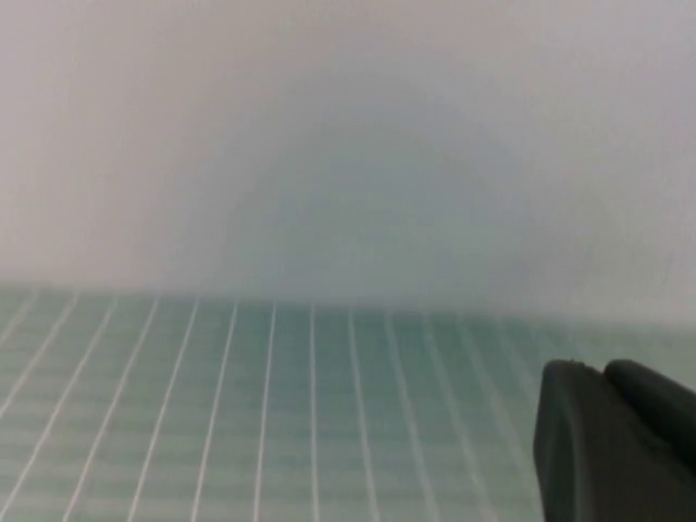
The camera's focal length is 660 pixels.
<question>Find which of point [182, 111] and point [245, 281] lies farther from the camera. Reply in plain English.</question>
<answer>I think point [245, 281].</answer>
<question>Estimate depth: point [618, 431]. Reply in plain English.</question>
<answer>It's roughly 8.7 centimetres from the lens.</answer>
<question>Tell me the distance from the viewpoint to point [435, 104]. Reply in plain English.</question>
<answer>Roughly 68.1 centimetres.</answer>
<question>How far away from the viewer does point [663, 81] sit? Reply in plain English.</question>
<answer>Estimated at 68.3 centimetres.</answer>
